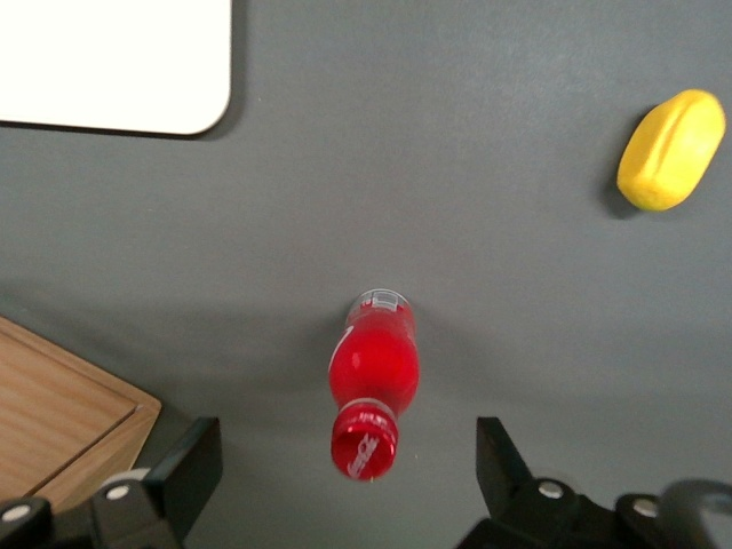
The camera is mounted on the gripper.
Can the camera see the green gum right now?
no
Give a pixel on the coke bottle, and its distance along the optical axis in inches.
(372, 383), 8.7 in
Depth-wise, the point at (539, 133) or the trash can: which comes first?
no trash can in view
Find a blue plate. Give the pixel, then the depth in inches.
no blue plate in this image
